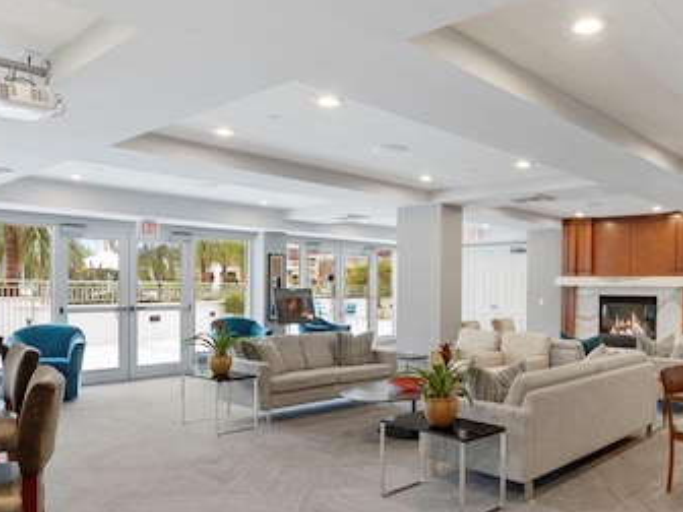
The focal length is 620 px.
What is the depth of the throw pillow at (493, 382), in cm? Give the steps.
Endpoints: (468, 375), (526, 371)
Physical span ≈ 38.8 cm
Span in the image = √((526 − 468)² + (375 − 371)²) = 58 px
Depth = focal length × physical span / span in the image = 620 × 38.8 / 58 = 414.8 cm
